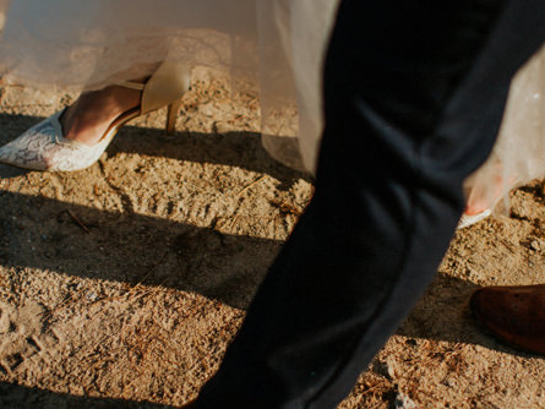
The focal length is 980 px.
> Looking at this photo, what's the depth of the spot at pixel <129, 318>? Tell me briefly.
About 102.1 cm from the camera.
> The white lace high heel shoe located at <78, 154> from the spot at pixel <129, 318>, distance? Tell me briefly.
Looks like 22.1 cm.
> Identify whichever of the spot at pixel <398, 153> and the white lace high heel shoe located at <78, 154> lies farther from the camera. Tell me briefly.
The white lace high heel shoe located at <78, 154>.
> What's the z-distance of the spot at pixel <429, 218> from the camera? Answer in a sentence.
I'd estimate 68.2 cm.
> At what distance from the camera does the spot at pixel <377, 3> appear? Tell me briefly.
Estimated at 64.5 cm.
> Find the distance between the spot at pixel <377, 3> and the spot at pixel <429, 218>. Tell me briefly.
About 15.2 cm, straight-line.
